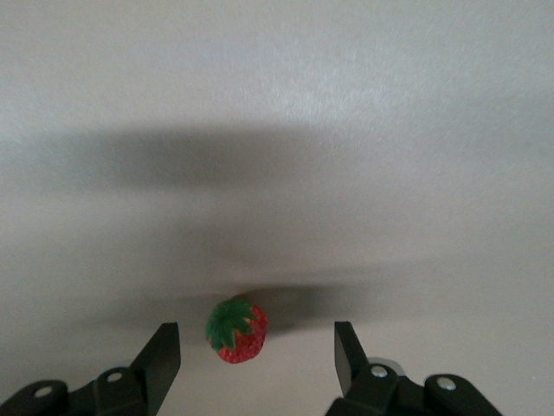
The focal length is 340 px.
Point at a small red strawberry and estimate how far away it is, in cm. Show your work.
Location: (237, 324)
Edge pixels: (222, 358), (250, 301)
Span in pixels = sqrt((250 - 222)^2 + (358 - 301)^2) = 64 px
Real span ≈ 3.1 cm
Distance from the camera = focal length * real span / span in pixels = 340 * 3.1 / 64 = 16.5 cm
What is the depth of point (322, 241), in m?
0.178
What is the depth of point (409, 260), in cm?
18.2
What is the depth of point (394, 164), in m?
0.169
